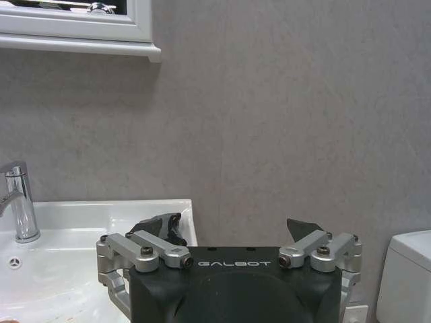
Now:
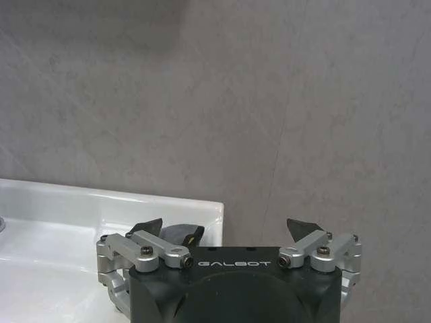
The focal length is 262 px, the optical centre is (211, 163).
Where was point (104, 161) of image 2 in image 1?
[107, 180]
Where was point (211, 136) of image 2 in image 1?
[178, 157]
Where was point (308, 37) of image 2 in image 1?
[228, 94]
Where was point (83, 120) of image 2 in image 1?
[93, 155]
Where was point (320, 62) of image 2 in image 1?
[237, 107]
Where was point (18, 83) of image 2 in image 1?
[49, 134]
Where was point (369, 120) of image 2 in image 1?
[271, 136]
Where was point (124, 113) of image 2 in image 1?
[121, 147]
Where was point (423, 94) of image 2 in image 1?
[296, 119]
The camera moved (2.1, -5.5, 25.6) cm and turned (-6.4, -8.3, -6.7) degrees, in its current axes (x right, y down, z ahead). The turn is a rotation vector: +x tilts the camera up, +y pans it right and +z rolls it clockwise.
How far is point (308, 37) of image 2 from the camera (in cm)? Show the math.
In image 1: (228, 94)
Lens distortion: small
With the camera's turn undone = (228, 94) rotated by (6.4, 8.3, 6.7) degrees = (278, 65)
Shift in x = 278 − 308 = -30 px
Pixels from centre = 278 − 211 = 67 px
Depth = (focal length × move right − pixels from centre × move ahead) ÷ shift = (262 × 2.1 − 67 × 25.6) ÷ (-30) = (550.2 − 1715.2) ÷ (-30) = -1165 ÷ (-30) = 38.8 cm
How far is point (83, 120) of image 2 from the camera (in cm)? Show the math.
In image 1: (93, 155)
Lens distortion: small
With the camera's turn undone = (93, 155) rotated by (6.4, 8.3, 6.7) degrees = (138, 116)
Shift in x = 138 − 83 = 55 px
Pixels from centre = 138 − 211 = -73 px
Depth = (focal length × move right − pixels from centre × move ahead) ÷ shift = (262 × 2.1 − (-73) × 25.6) ÷ 55 = (550.2 − (-1868.8)) ÷ 55 = 2419 ÷ 55 = 44.0 cm
